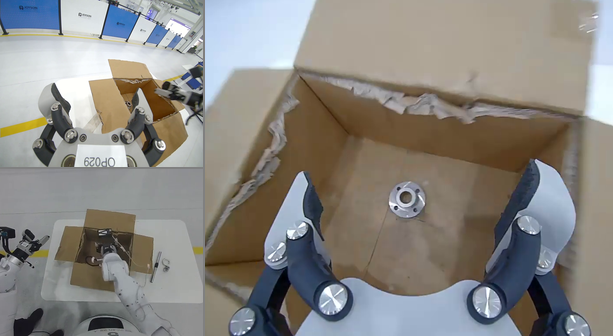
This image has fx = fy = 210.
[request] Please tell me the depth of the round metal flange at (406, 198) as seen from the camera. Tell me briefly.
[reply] 326 millimetres from the camera.
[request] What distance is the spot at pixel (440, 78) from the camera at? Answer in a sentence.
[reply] The camera is 200 millimetres from the spot at pixel (440, 78).
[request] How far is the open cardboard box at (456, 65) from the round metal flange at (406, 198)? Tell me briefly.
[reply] approx 203 millimetres
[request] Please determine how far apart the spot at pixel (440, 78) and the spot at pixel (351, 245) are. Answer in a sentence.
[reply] The distance is about 271 millimetres.
